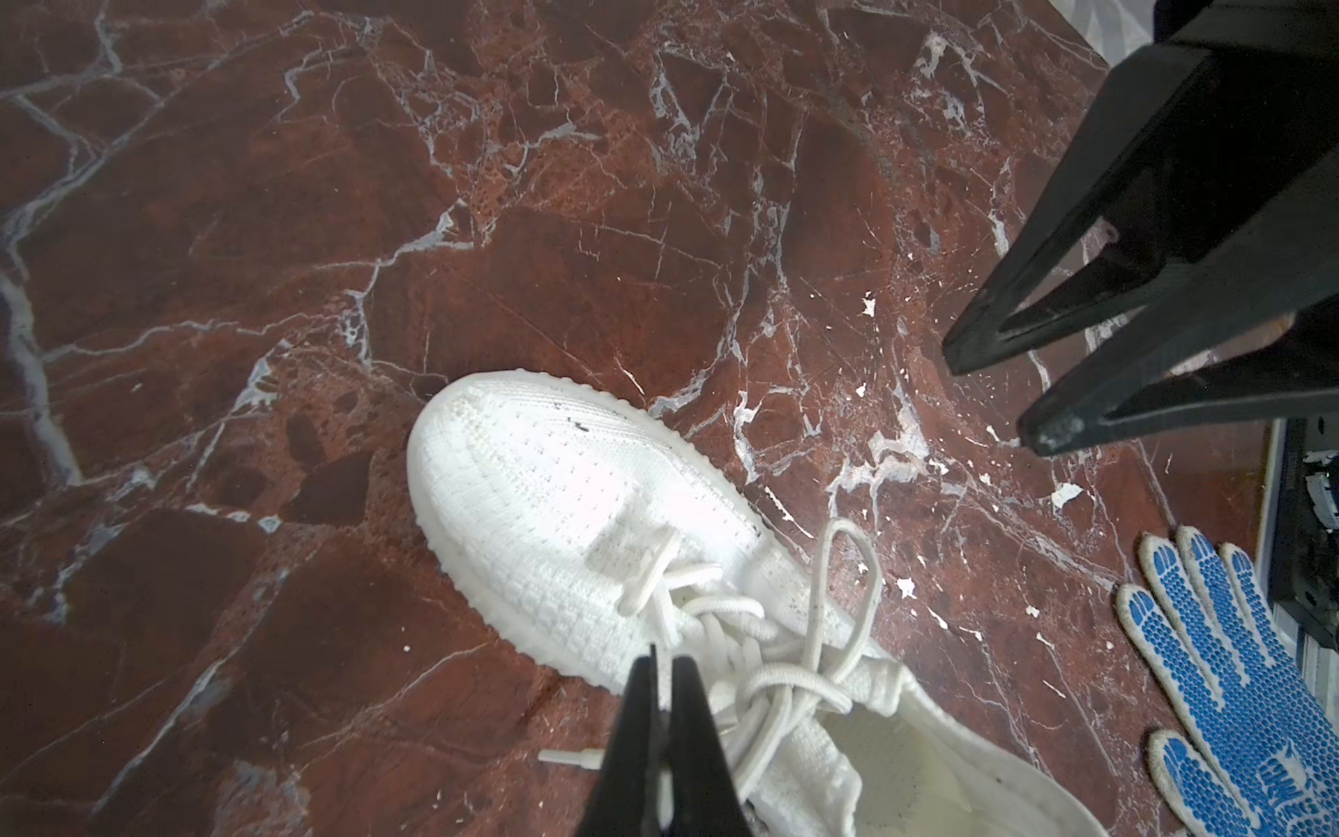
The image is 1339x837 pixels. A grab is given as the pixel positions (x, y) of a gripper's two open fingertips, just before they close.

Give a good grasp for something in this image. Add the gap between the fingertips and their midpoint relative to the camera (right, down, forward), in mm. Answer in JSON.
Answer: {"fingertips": [[800, 495], [854, 596]], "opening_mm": 45, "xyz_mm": [68, 51, 201]}

